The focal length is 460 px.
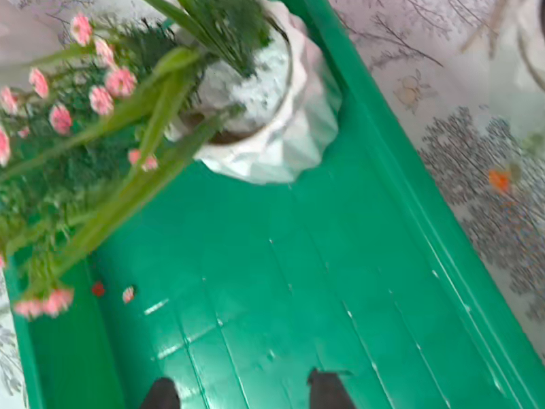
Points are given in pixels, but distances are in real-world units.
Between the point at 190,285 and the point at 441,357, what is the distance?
15.2 centimetres

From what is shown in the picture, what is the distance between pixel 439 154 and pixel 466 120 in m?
0.02

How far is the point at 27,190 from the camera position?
0.16 m

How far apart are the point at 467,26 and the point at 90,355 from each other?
0.30 m

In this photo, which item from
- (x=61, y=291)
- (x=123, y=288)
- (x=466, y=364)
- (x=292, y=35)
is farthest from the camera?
(x=123, y=288)

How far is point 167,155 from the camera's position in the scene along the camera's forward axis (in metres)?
0.19

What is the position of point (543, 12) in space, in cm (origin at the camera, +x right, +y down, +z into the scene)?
(11.0, -7.4, 18.8)

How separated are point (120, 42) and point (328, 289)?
0.582ft

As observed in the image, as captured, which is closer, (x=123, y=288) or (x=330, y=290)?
(x=330, y=290)

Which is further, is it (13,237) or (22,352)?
(22,352)

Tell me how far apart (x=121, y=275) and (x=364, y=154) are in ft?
0.60

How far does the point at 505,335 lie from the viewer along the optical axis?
0.19m

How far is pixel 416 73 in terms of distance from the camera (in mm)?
274

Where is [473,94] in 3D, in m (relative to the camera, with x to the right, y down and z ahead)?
(0.113, -0.059, 0.263)

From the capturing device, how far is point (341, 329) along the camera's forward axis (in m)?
0.27

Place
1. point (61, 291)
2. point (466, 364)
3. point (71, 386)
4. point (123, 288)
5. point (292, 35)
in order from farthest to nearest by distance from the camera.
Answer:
point (123, 288) → point (71, 386) → point (466, 364) → point (292, 35) → point (61, 291)

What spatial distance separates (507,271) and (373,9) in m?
0.16

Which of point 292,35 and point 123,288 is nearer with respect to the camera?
point 292,35

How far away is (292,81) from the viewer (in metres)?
0.22

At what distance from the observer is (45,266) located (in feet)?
0.50

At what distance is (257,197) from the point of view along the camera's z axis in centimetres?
29.9

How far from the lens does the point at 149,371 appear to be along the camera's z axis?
310 millimetres

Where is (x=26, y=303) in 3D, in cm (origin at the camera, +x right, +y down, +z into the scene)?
(-8.3, 3.1, 15.4)
